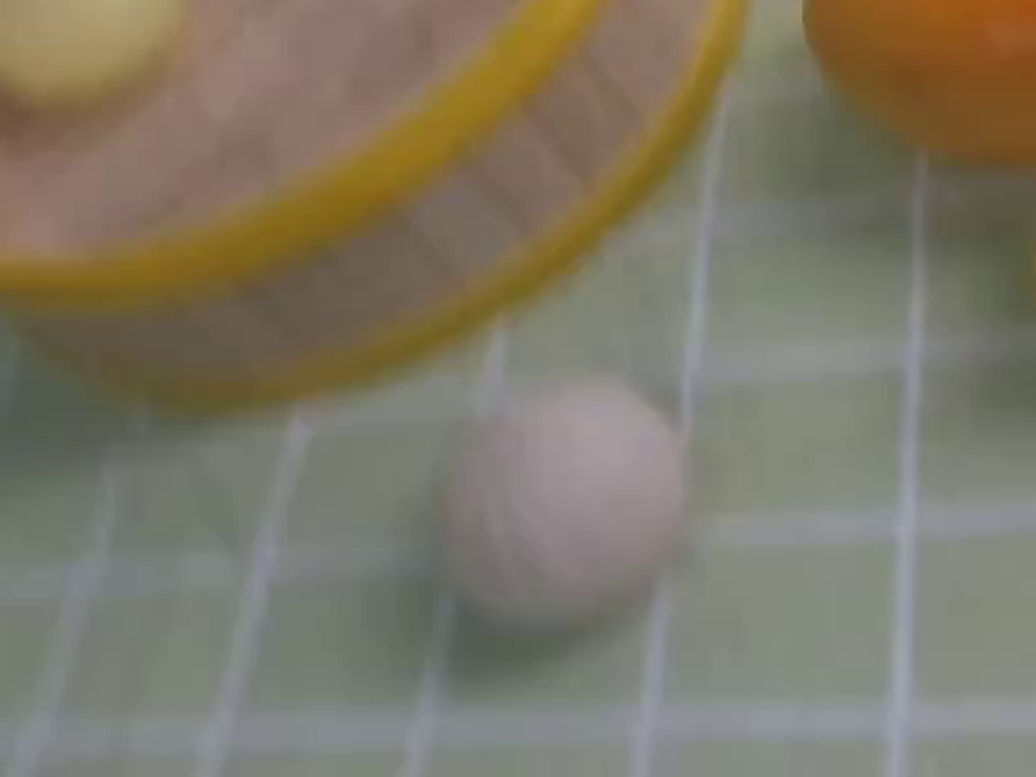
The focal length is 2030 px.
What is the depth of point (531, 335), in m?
0.462
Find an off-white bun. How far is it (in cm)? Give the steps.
Pixel: (562, 497)
Endpoints: (564, 380), (564, 634)
Span in the image = 634 - 380 = 254 px
True span ≈ 4.9 cm
Depth = focal length · true span / span in the image = 2030 · 4.9 / 254 = 39.2 cm
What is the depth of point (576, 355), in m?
0.452
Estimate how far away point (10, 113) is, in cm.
55.0
